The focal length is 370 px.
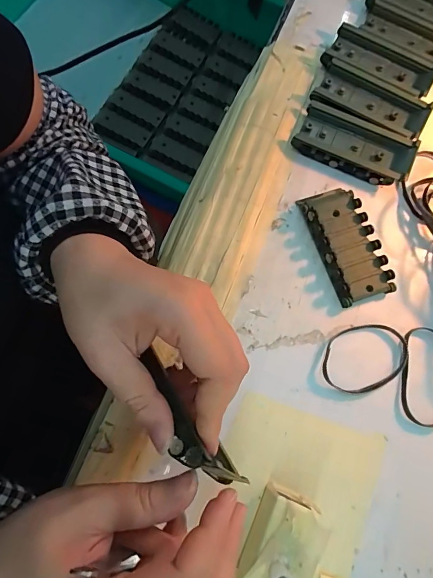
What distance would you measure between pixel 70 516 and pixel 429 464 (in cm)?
24.2

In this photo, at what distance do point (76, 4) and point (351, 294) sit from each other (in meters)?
0.76

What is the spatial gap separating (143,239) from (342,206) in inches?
6.57

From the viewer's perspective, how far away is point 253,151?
1.038 feet

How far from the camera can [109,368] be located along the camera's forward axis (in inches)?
7.30

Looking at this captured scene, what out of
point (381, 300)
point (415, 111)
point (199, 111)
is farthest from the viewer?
point (199, 111)

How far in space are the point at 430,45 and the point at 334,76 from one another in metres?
0.10

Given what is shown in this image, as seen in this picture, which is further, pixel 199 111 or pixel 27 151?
pixel 199 111

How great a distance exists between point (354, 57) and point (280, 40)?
7.2 centimetres

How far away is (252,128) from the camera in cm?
32.6

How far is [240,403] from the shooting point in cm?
27.1

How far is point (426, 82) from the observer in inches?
13.53

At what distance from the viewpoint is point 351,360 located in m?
0.28

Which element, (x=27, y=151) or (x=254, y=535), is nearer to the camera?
(x=254, y=535)

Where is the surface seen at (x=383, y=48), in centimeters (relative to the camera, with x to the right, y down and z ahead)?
(15.5, -22.4, 35.4)

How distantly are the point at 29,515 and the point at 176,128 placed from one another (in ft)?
1.79

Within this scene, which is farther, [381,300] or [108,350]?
[381,300]

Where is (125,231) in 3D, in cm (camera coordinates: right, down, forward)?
(-5.8, -3.6, 23.6)

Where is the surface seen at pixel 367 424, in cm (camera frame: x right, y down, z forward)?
(11.0, 9.9, 27.0)

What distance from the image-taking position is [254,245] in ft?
0.99

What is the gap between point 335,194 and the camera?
0.31 meters

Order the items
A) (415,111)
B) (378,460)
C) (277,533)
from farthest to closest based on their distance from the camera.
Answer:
(415,111) > (378,460) > (277,533)

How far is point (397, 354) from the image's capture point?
286 mm
